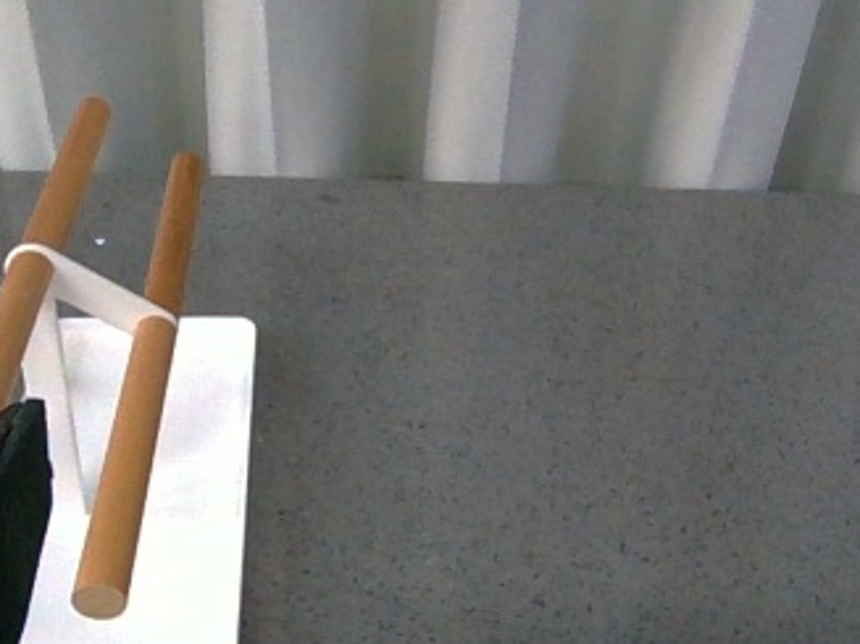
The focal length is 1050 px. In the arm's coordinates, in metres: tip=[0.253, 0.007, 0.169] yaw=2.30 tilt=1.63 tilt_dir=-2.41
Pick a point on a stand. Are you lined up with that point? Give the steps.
Stand: at (151, 632)
Spot straight below the gripper: below the image
Offset right in the image: about -0.083 m
Offset up in the image: about 0.200 m
Image right, in the arm's axes = (cos(yaw), sin(yaw)) = (cos(2.30), sin(2.30)) = (-0.666, 0.746)
Image up, in the arm's axes = (-sin(yaw), cos(yaw)) = (-0.746, -0.666)
Move = offset right * image right + offset up * image up = -0.083 * (-0.666, 0.746) + 0.200 * (-0.746, -0.666) = (-0.094, -0.195) m
Target = tip + move = (0.253, 0.007) + (-0.094, -0.195) = (0.159, -0.188) m
Distance to move = sqrt((-0.094)^2 + (-0.195)^2) = 0.216 m
Lined up (within 0.02 m)? 0.216 >= 0.02, so no
